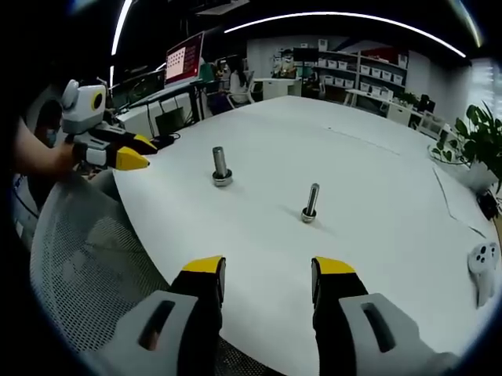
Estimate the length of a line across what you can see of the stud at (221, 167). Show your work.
Real size ≈ 6.8 cm
Edges: (221, 146), (221, 186)
Size in pixels = 186 - 146 = 40 px
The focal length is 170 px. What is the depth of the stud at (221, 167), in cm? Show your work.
Distance = focal length · real size / size in pixels = 170 · 6.8 / 40 = 28.9 cm
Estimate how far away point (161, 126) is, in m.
1.885
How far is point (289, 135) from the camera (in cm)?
45.9
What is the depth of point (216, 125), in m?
0.579
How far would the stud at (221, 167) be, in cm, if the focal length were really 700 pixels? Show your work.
Distance = focal length · real size / size in pixels = 700 · 6.8 / 40 = 119.0 cm
